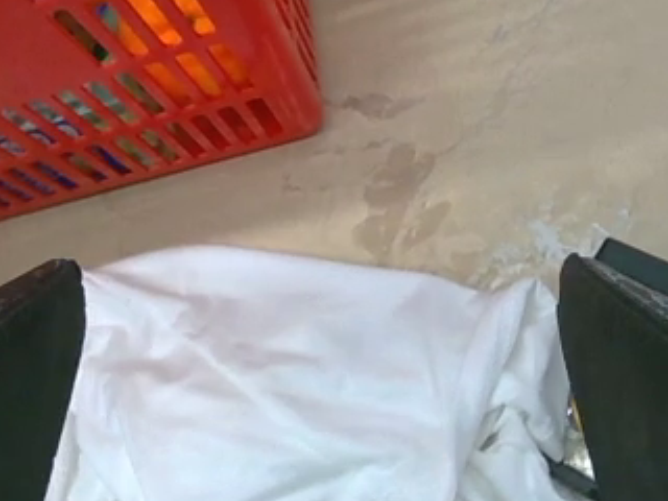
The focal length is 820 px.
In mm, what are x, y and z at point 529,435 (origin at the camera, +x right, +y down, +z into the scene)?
(75, 70, 323)

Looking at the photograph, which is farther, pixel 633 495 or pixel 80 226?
pixel 80 226

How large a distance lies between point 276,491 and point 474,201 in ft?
0.516

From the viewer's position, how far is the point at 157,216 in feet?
1.453

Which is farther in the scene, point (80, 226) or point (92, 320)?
point (80, 226)

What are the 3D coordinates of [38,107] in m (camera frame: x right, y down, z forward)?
(-0.132, -0.064, 0.360)

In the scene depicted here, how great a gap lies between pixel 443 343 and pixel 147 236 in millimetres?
178

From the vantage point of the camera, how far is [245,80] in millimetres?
361

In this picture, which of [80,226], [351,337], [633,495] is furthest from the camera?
[80,226]

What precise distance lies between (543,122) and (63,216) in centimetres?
26.7

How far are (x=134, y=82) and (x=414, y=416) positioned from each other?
0.186 m

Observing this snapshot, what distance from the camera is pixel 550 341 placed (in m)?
0.327

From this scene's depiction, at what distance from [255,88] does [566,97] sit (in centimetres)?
15.0

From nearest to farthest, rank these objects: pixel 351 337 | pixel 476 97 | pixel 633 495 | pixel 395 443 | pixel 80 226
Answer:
pixel 633 495 < pixel 395 443 < pixel 351 337 < pixel 476 97 < pixel 80 226

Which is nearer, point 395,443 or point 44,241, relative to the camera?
point 395,443

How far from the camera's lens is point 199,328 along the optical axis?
0.391m

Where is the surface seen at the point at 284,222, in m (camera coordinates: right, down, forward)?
(-0.025, -0.015, 0.417)

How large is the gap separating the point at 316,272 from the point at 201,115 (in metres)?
0.093

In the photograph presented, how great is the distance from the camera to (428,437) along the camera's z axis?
0.339 meters

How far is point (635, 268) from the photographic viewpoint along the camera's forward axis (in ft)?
0.922

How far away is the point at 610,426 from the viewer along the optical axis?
0.125 meters

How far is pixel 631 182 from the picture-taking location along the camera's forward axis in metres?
0.368

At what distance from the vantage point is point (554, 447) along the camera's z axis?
322 millimetres
